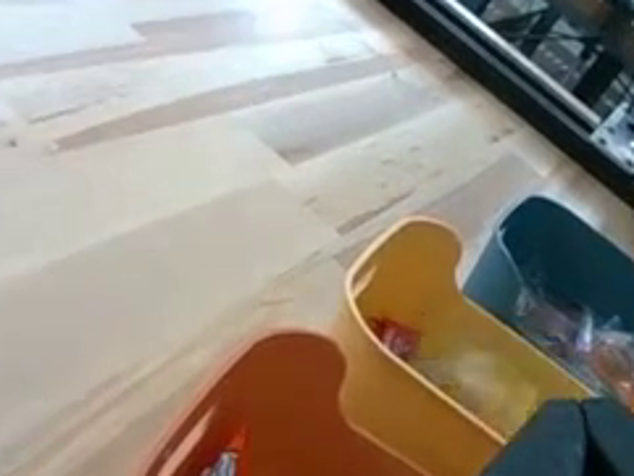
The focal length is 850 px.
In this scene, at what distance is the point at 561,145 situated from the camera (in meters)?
0.722

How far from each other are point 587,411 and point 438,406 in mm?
166

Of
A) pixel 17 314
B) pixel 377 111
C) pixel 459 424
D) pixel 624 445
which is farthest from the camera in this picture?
pixel 377 111

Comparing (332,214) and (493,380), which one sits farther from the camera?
(332,214)

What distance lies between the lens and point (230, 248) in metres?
0.375

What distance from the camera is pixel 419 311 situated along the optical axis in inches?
14.05

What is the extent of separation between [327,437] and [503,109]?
50.9 cm

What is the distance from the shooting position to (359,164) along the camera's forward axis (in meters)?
0.495

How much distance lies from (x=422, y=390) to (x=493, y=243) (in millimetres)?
127

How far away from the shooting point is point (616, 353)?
0.396 m

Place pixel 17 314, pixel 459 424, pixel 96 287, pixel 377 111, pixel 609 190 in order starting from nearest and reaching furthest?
pixel 459 424 < pixel 17 314 < pixel 96 287 < pixel 377 111 < pixel 609 190

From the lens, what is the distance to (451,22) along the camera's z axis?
0.797m

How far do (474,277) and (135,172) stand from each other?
0.492ft

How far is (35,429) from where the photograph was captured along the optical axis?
10.35 inches

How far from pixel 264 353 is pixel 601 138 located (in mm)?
570

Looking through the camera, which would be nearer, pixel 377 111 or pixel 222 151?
pixel 222 151

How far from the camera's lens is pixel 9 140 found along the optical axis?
360 millimetres

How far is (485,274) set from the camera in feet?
1.210

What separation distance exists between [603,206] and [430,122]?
171 millimetres

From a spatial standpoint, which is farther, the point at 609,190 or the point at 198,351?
the point at 609,190

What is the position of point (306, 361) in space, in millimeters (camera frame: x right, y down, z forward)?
(-2, 36, 251)

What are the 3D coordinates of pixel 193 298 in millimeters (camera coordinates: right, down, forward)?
(-44, 23, 339)

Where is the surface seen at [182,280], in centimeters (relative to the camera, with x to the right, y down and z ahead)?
(-4.9, 1.7, 34.4)
